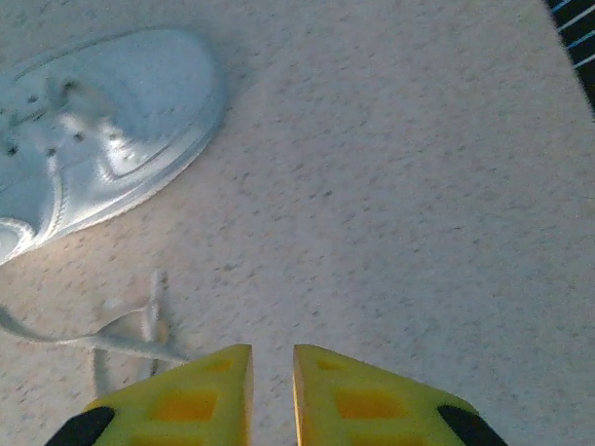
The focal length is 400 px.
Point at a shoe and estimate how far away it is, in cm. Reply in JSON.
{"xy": [57, 146], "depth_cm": 16.7}
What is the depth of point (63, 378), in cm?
21.6
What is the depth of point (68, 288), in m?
0.22
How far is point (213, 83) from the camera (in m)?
0.22
